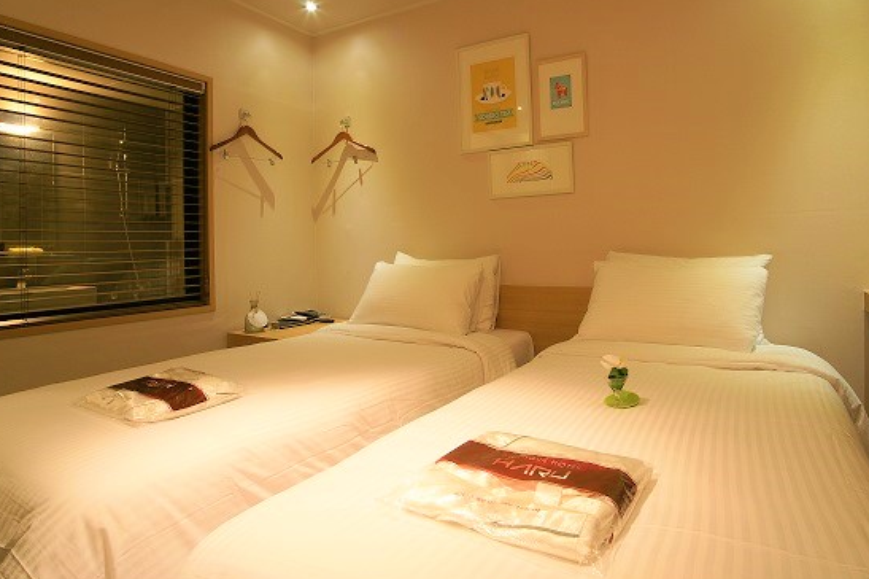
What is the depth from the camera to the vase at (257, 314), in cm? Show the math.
Edge pixels: (255, 296), (255, 333)
Actual span across the line of sight ≈ 19.1 cm
Apparent span = 333 - 296 = 37 px
Focal length ≈ 530 px
Depth = focal length · actual span / apparent span = 530 · 19.1 / 37 = 273.6 cm
